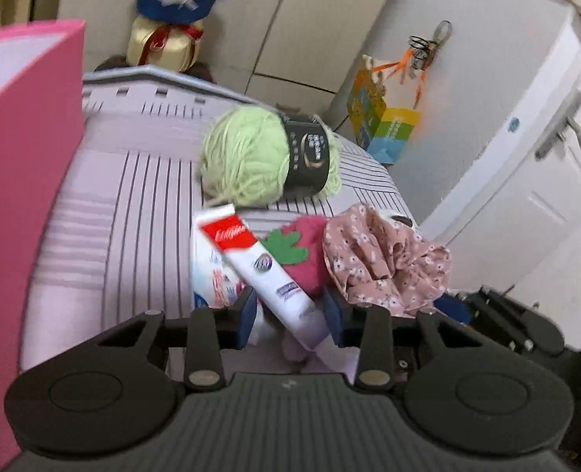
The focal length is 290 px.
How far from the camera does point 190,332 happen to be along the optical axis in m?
0.08

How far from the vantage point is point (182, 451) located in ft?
0.13

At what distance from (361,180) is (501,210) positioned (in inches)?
22.49

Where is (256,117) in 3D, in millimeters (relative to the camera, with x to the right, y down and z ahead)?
(-24, -85, 197)

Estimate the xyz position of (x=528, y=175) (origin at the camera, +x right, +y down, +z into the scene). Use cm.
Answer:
(61.9, -15.0, 55.4)

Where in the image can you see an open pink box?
(20, 172)

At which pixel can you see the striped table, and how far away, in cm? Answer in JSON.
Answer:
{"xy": [128, 204], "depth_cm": 20.2}

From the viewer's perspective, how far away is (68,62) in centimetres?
13.1

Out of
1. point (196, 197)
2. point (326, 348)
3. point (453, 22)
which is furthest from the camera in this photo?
point (453, 22)

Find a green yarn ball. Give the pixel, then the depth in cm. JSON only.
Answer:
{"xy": [261, 157], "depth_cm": 19.5}

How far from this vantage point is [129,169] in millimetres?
221

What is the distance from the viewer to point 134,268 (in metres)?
0.17

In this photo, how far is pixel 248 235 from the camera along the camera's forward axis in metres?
0.19

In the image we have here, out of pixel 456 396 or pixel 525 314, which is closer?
pixel 456 396

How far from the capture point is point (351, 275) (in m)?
0.16

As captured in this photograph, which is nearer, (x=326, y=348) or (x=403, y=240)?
(x=326, y=348)

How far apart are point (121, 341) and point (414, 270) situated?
157mm

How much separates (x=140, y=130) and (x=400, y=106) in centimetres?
58.7

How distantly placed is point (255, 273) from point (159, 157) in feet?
0.51

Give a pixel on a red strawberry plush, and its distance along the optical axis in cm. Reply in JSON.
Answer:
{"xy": [308, 254], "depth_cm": 18.2}

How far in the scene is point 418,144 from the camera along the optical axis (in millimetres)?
675

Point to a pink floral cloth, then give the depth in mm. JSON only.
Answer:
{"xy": [385, 254], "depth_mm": 167}

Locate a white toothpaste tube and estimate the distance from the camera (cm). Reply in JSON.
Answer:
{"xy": [268, 273], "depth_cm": 17.2}
